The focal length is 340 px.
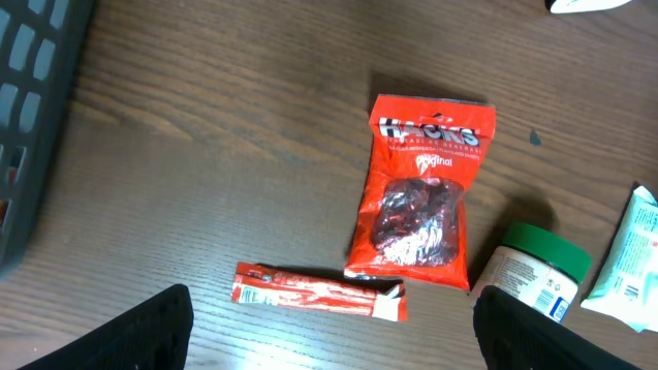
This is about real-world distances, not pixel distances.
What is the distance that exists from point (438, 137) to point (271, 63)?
6.14 inches

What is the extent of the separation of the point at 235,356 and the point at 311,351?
0.219 feet

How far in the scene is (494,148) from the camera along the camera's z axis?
1.045ft

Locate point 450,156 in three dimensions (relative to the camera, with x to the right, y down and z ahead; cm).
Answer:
(10.1, -2.3, 27.7)

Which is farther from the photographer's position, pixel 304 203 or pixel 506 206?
pixel 506 206

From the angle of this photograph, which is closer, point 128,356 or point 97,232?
point 128,356

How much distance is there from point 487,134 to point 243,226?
0.22 metres

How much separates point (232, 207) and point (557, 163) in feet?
1.03

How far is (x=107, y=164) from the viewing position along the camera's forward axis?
0.28 m

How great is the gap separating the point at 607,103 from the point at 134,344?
43.2 centimetres

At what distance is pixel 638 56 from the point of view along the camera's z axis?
33.6 centimetres

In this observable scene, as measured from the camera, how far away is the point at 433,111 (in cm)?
28.0

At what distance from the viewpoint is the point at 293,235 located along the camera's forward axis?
0.969ft

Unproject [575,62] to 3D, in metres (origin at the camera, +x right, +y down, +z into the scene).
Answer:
(0.245, -0.121, 0.327)

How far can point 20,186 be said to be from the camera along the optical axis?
0.24m

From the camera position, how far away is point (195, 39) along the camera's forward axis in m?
0.28

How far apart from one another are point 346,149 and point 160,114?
16.0 centimetres

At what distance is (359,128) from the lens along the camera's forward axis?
0.30 m

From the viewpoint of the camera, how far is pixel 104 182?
0.902 feet

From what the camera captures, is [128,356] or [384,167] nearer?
[128,356]

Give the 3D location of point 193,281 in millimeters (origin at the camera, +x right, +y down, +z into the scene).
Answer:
(-115, 82, 285)
